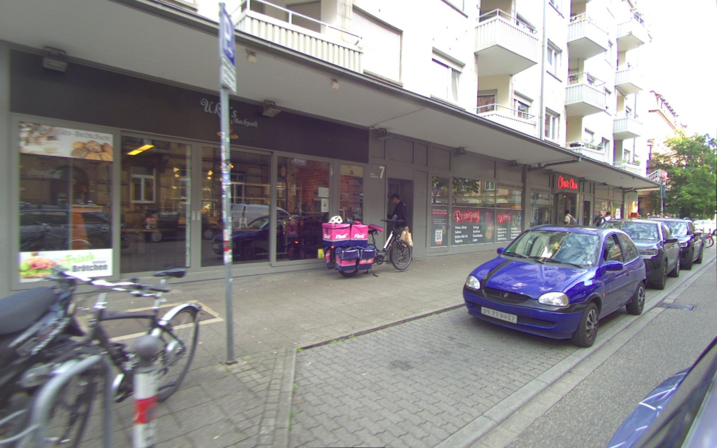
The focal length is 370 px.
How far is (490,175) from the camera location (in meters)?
13.3

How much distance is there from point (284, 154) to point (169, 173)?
16743 mm

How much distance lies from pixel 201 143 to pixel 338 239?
307 centimetres

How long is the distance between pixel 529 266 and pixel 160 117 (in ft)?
20.0

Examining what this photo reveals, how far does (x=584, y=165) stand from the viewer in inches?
652

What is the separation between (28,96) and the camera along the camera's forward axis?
4.98 metres

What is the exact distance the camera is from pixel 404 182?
10816 mm

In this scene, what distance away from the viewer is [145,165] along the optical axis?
15127 mm

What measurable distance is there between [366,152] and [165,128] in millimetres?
4578

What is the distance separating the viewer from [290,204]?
12134 mm

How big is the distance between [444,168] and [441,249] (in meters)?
2.39

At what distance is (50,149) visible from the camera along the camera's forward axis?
17.1 feet

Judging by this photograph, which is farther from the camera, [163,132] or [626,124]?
[626,124]

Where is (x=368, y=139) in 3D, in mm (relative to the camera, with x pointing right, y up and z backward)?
(369, 1920, -9194)

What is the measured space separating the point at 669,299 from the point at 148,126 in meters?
10.0

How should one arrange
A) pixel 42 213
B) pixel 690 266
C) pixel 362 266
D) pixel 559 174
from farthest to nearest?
pixel 559 174 → pixel 690 266 → pixel 362 266 → pixel 42 213

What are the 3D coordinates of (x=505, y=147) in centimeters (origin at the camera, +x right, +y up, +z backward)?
(498, 230, -1219)

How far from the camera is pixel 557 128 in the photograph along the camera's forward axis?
16636mm

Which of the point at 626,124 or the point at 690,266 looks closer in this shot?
the point at 690,266

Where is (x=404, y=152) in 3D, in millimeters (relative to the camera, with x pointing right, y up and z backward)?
(1393, 1774, -10214)

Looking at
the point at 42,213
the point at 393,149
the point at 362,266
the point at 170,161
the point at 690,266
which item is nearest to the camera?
the point at 42,213

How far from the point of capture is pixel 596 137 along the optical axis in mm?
17691

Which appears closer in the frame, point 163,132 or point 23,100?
point 23,100
